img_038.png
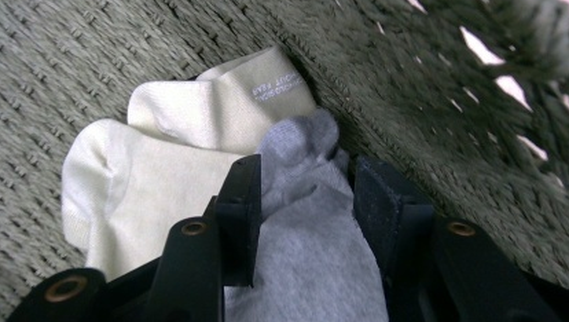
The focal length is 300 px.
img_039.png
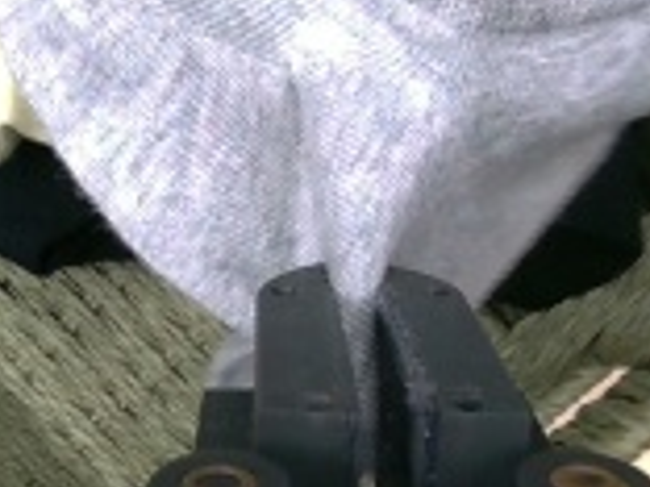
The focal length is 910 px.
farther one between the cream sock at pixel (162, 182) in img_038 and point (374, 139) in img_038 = point (374, 139) in img_038
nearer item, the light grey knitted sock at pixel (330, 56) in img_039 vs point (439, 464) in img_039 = point (439, 464) in img_039
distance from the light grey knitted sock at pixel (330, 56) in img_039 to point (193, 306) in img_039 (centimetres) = 14.2
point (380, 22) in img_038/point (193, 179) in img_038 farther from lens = point (193, 179) in img_038
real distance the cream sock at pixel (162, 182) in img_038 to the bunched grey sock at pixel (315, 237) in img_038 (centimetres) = 7.3
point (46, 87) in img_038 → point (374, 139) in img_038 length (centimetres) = 18.0
